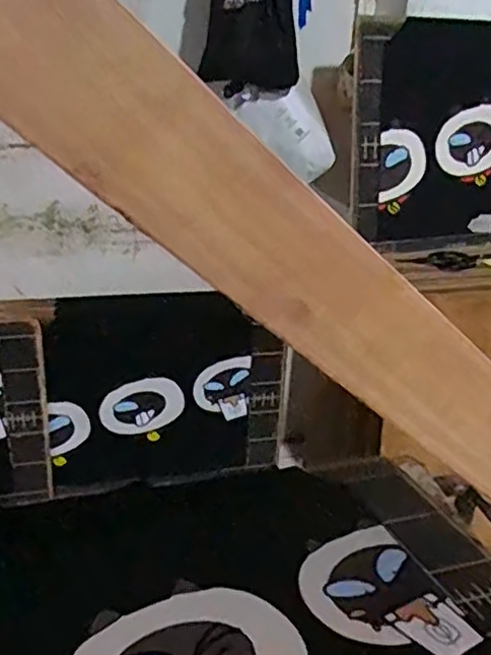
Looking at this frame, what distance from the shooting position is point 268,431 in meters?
2.11

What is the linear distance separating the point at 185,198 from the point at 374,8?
177.7 cm

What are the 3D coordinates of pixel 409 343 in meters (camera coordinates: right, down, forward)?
(0.054, 0.005, 0.215)

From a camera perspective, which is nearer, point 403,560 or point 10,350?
point 403,560

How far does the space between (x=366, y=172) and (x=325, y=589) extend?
44.49 inches

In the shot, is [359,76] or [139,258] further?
[139,258]

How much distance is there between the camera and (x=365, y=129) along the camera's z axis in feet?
5.25

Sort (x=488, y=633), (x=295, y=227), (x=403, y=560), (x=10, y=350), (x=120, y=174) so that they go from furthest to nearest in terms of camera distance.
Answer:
(x=10, y=350), (x=403, y=560), (x=488, y=633), (x=295, y=227), (x=120, y=174)

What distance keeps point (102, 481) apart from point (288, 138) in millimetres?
1155

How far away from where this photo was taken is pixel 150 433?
6.636 ft

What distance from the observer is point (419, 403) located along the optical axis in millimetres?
230

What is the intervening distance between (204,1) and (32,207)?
70.2 cm

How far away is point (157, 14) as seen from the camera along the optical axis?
64.48 inches

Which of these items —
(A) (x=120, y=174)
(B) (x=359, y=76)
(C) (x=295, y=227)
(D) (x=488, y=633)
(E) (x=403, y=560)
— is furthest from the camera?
(B) (x=359, y=76)

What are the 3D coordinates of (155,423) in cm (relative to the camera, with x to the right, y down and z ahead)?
(-27.5, 29.3, 201.9)

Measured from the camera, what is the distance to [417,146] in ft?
5.51

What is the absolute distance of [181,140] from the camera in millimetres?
166

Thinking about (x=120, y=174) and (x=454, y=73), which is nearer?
(x=120, y=174)

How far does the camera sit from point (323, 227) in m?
0.19

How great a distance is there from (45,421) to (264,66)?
1169 mm

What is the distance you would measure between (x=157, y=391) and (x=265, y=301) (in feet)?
5.99

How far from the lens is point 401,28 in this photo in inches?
60.12

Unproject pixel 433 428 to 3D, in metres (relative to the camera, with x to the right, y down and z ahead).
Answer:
(0.067, 0.036, 0.237)
